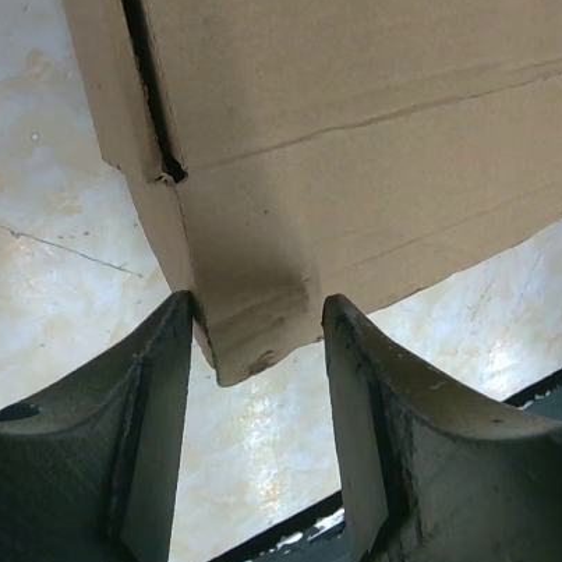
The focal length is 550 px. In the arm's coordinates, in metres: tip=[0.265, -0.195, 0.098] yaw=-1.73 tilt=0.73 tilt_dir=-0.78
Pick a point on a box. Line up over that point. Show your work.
Box: pixel (349, 98)
Where the gripper would land: (265, 307)
Gap right in the picture ≈ 0.019 m
Gap up in the picture ≈ 0.055 m
Picture right, in the arm's axes = (cos(yaw), sin(yaw)) = (cos(-1.73), sin(-1.73)) = (-0.159, -0.987)
Picture up, in the arm's axes = (-sin(yaw), cos(yaw)) = (0.987, -0.159)
Move = gap right × picture right + gap up × picture up = 0.019 × (-0.159, -0.987) + 0.055 × (0.987, -0.159) = (0.051, -0.027) m
Goal = tip + move = (0.265, -0.195) + (0.051, -0.027) = (0.316, -0.222) m
Distance to move = √(0.051² + (-0.027)²) = 0.058 m
Lined up before moving (within 0.02 m)? 0.058 ≥ 0.02, so no
